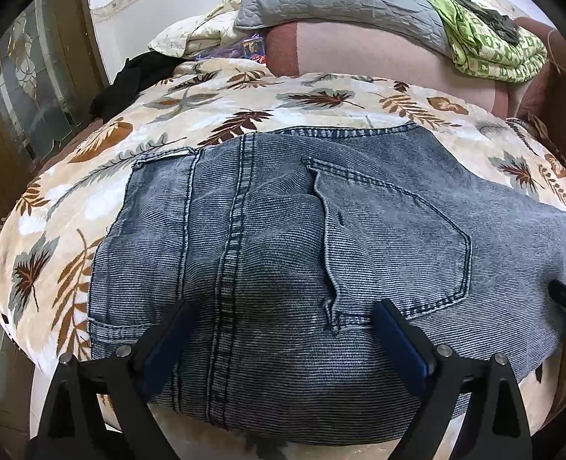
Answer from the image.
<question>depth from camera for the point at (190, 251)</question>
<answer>About 126 millimeters</answer>
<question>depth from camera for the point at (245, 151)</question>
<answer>About 161 millimeters</answer>
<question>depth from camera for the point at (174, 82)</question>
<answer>About 519 millimeters</answer>
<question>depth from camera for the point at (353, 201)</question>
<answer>About 144 millimeters</answer>
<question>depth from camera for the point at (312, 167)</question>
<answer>About 158 millimeters</answer>
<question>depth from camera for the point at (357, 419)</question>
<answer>About 69 millimeters</answer>
